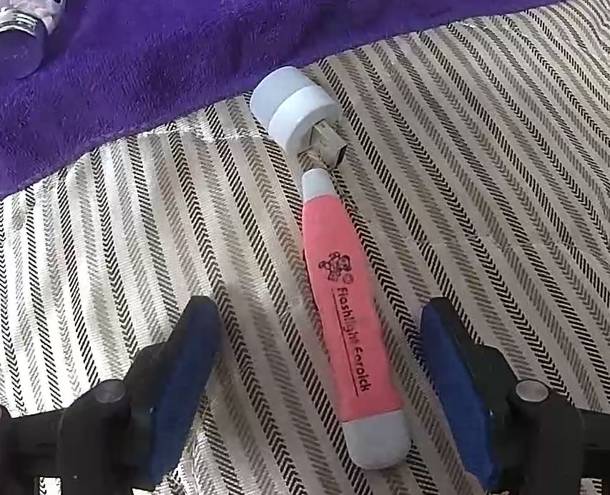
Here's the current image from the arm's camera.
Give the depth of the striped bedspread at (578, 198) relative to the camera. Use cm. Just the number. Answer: 13.6
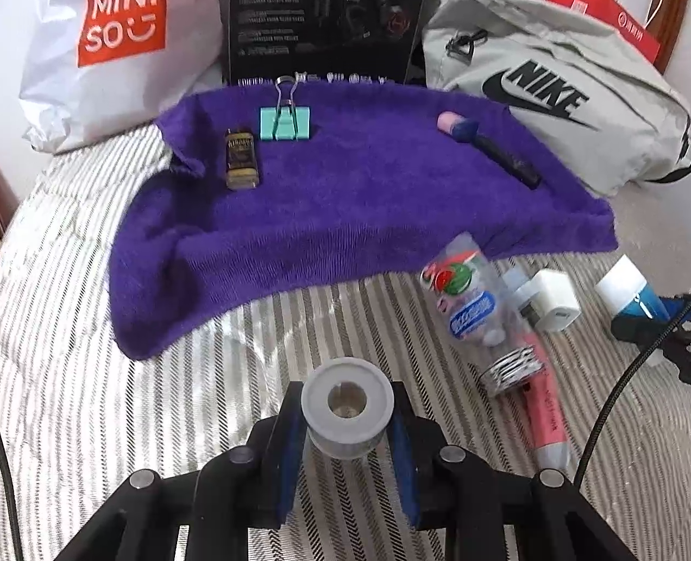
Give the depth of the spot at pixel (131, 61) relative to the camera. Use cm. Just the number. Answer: 20.6
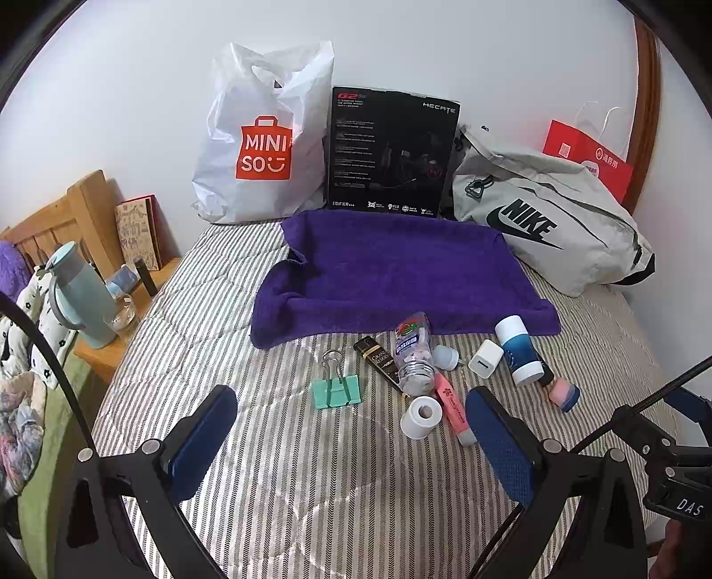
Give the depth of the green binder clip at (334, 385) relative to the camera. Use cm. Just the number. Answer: 23.6
